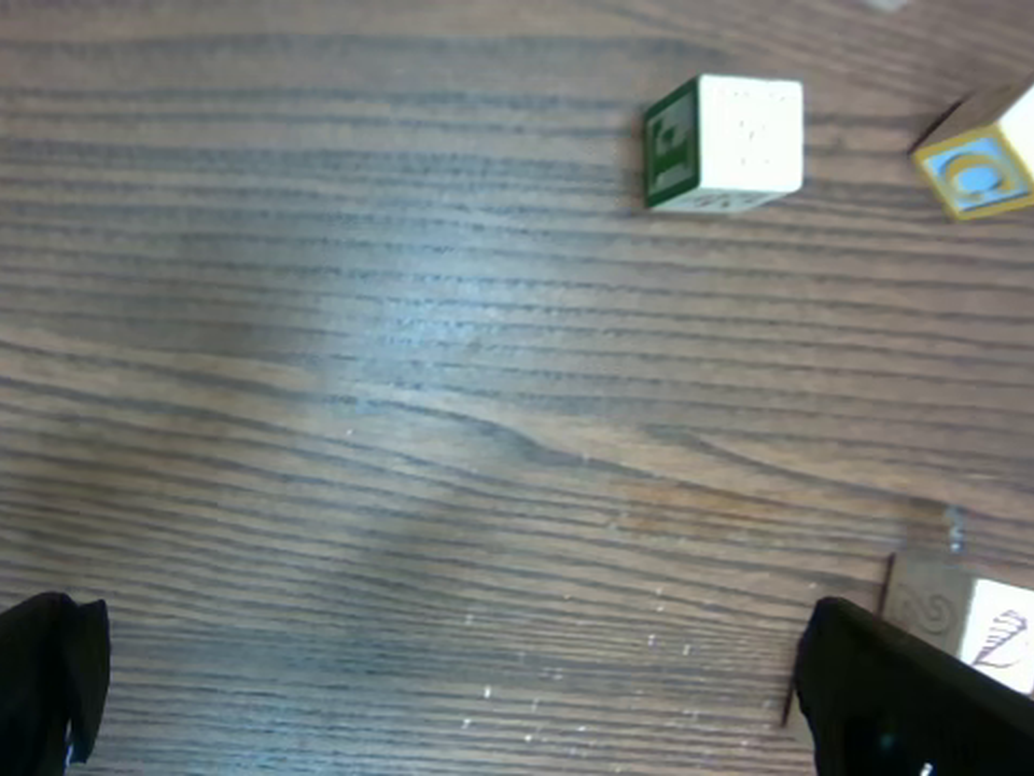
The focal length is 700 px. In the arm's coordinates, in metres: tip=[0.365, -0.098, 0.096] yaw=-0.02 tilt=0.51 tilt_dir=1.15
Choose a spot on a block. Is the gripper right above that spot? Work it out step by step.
Block: pixel (722, 128)
Where the gripper would land: (343, 514)
Error right in the image ~ 0.095 m
Error up in the image ~ 0.104 m
Image right, in the arm's axes = (cos(yaw), sin(yaw)) = (cos(-0.02), sin(-0.02)) = (1.000, -0.020)
Image up, in the arm's axes = (-sin(yaw), cos(yaw)) = (0.020, 1.000)
Move = error right * image right + error up * image up = 0.095 * (1.000, -0.020) + 0.104 * (0.020, 1.000) = (0.097, 0.102) m
Target = tip + move = (0.365, -0.098) + (0.097, 0.102) = (0.462, 0.004) m
Length of the move = sqrt(0.097**2 + 0.102**2) = 0.141 m
Lined up (within 0.02 m)? 0.141 >= 0.02, so no
